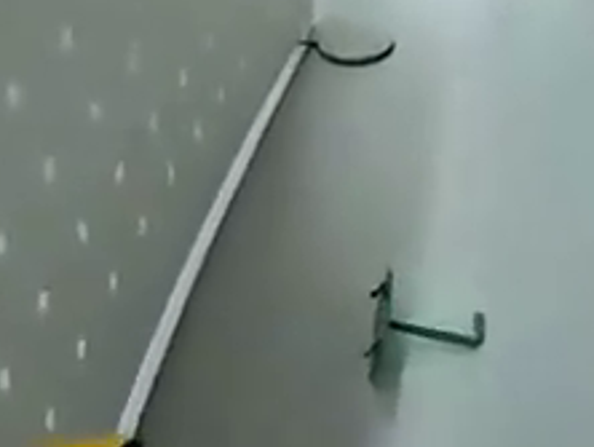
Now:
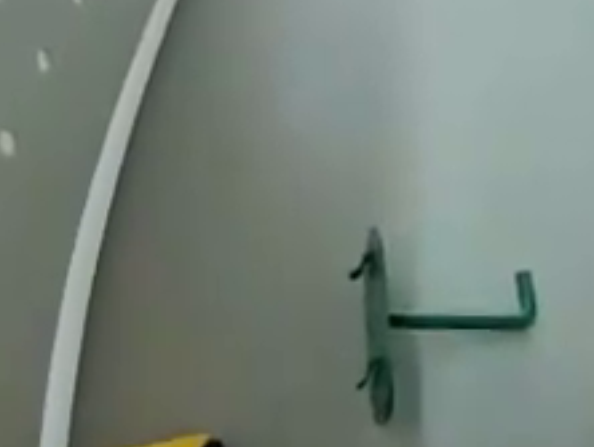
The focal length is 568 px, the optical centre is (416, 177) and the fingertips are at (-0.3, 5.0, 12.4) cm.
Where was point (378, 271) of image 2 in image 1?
[388, 295]
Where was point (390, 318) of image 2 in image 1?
[390, 323]
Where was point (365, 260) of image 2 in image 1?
[381, 286]
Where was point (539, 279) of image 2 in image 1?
[490, 319]
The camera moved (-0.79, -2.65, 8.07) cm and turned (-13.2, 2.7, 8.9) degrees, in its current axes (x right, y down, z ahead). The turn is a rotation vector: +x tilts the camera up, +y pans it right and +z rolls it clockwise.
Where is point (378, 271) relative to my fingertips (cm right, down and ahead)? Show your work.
Same point in image 1: (388, 295)
Lens distortion: small
Without the rotation = (388, 295) rotated by (13.2, -2.7, -8.9) degrees = (370, 168)
Disparity in y = 168 - 271 = -103 px
Pixels from centre = 168 - 177 = -9 px
Depth = (focal length * move down - pixels from centre * move ahead) / disparity = (568 * (-2.65) - (-9) * 8.07) / (-103) = (-1505.2 - (-72.63)) / (-103) = -1432.57 / (-103) = 13.9 cm
Right of the camera = (x - centre x) * depth / focal length = (378 - 416) * 13.9 / 568 = -0.9 cm
Down from the camera = (y - centre y) * depth / focal length = (271 - 177) * 13.9 / 568 = 2.3 cm
Offset = (right, down, depth) - fingertips = (-0.9, 2.3, 13.9) - (-0.3, 5.0, 12.4) = (-0.6, -2.7, 1.5) cm
Between the fingers? no
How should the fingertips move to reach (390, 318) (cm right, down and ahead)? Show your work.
Same point in image 1: (390, 323)
Lens distortion: small
Without the rotation = (390, 323) rotated by (13.2, -2.7, -8.9) degrees = (377, 194)
Disparity in y = 194 - 318 = -124 px
Pixels from centre = 194 - 177 = 17 px
Depth = (focal length * move down - pixels from centre * move ahead) / disparity = (568 * (-2.65) - 17 * 8.07) / (-124) = (-1505.2 - 137.19) / (-124) = -1642.39 / (-124) = 13.2 cm
Right of the camera = (x - centre x) * depth / focal length = (390 - 416) * 13.2 / 568 = -0.6 cm
Down from the camera = (y - centre y) * depth / focal length = (318 - 177) * 13.2 / 568 = 3.3 cm
Offset = (right, down, depth) - fingertips = (-0.6, 3.3, 13.2) - (-0.3, 5.0, 12.4) = (-0.3, -1.7, 0.8) cm
Between the fingers? maybe
